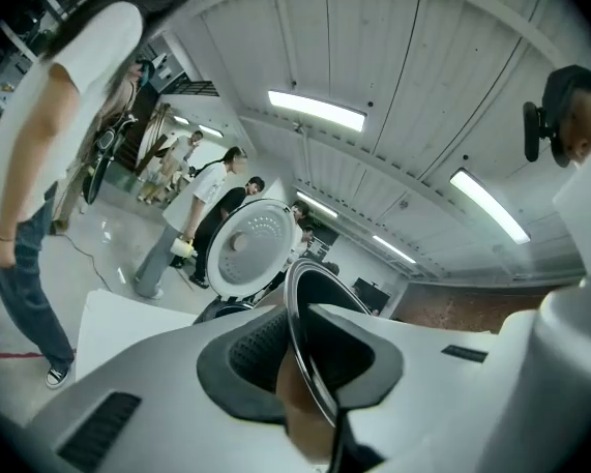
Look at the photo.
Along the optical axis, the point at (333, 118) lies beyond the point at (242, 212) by 1.01 meters.
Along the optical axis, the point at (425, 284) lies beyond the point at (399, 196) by 1.45 meters.
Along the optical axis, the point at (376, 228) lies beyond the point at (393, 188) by 1.37 meters.
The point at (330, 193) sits 3.68 meters from the camera.
